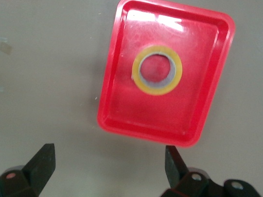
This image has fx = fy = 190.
Quick one: depth of the tray at column 127, row 114?
Answer:
Its depth is about 19.5 inches.
From this photo, how wide is the tray at column 127, row 114?
Answer:
It's about 10.3 inches across.
